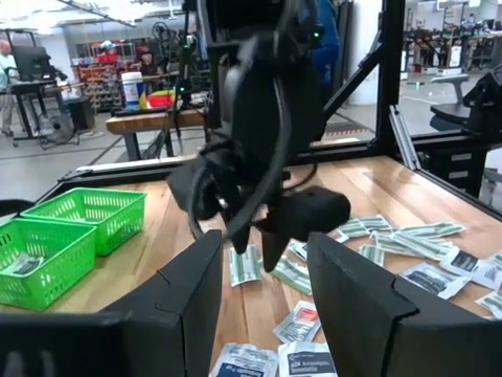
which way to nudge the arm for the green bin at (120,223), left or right Left.
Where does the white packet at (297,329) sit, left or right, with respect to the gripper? Right.
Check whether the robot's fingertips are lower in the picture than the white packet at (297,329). No.
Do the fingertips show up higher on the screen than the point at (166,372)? Yes.
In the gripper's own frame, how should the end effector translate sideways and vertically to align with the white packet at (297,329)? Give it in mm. Right: 43 millimetres; down: 175 millimetres.
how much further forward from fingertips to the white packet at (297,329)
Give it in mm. 159 millimetres.
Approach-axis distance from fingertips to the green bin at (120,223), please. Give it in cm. 34.9 centimetres.
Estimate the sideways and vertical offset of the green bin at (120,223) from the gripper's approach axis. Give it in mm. Left: 185 millimetres; down: 155 millimetres.
